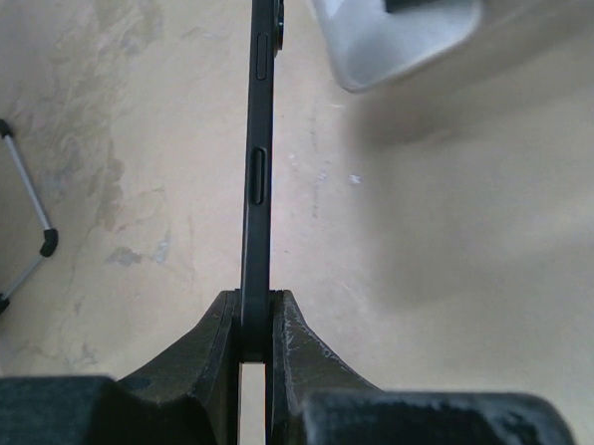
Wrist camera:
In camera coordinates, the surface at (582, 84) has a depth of 7.8 inches.
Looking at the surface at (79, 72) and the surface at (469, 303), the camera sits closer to the surface at (469, 303).
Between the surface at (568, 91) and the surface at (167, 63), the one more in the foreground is the surface at (568, 91).
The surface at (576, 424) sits 7.5 inches from the camera.
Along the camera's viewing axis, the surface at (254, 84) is 5.1 inches out.
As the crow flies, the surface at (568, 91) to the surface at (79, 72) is 14.4 inches.
